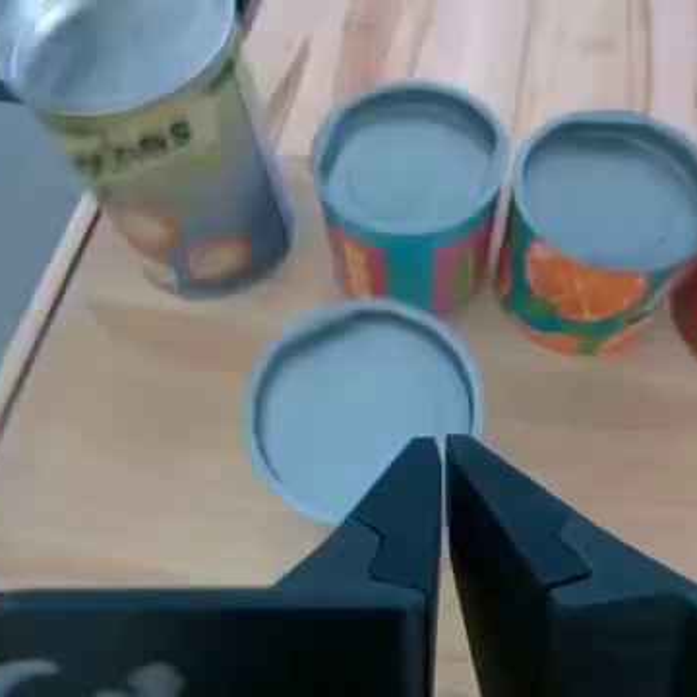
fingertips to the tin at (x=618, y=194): 13.0 cm.
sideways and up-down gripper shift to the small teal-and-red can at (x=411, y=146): 0.1 cm left, then 4.9 cm up.
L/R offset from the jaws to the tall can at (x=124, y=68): 7.9 cm left.
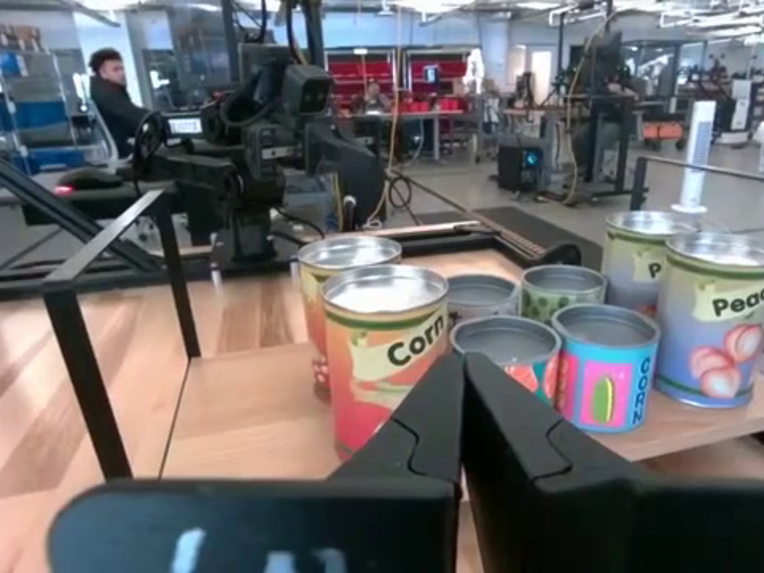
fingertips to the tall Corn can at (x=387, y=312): 14.7 cm.
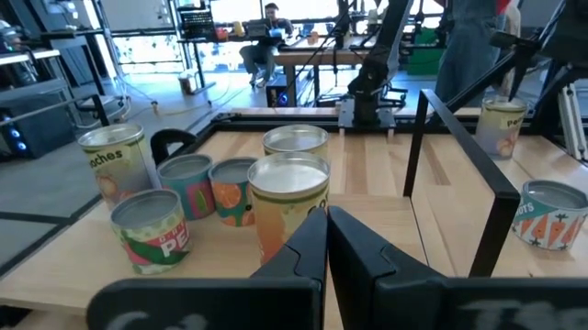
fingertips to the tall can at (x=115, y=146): 30.1 cm.
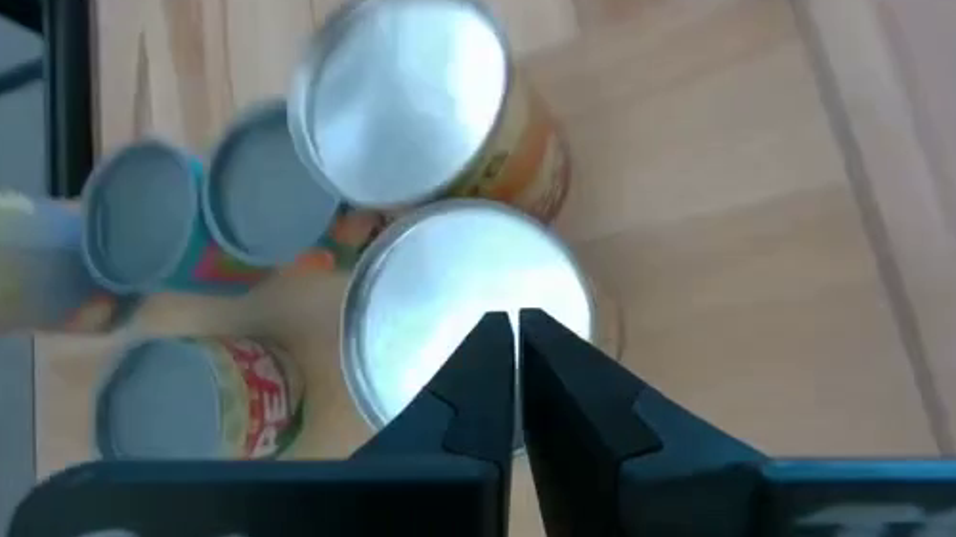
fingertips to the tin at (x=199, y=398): 16.8 cm.
